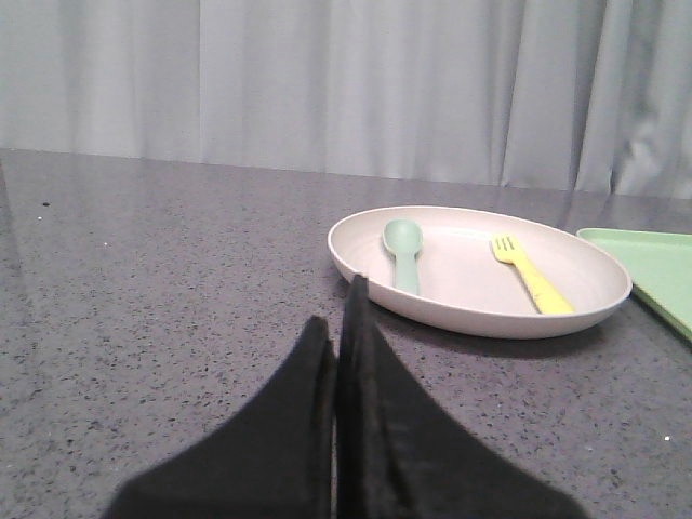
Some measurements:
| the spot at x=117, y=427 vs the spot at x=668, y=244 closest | The spot at x=117, y=427. |
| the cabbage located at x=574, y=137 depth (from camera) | No cabbage visible. |
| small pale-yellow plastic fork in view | Yes. |
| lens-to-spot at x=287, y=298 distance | 37.8 centimetres. |
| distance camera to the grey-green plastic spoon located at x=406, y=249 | 44.4 centimetres. |
